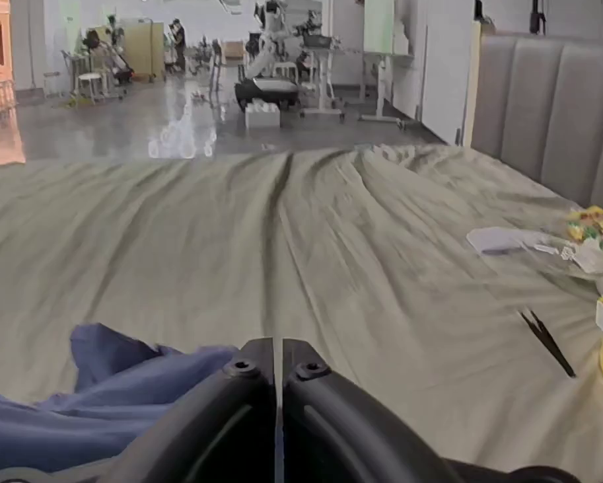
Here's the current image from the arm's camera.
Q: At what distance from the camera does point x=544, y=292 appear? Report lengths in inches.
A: That's 17.1 in.
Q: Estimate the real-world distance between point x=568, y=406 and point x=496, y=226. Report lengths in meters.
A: My estimate is 0.361 m.
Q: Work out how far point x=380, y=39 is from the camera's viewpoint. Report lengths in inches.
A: 135.0 in from the camera.
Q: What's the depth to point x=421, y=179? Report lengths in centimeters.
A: Estimated at 77.6 cm.
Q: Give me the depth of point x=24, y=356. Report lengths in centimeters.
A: Its depth is about 30.8 cm.
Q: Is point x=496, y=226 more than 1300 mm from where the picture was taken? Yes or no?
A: no
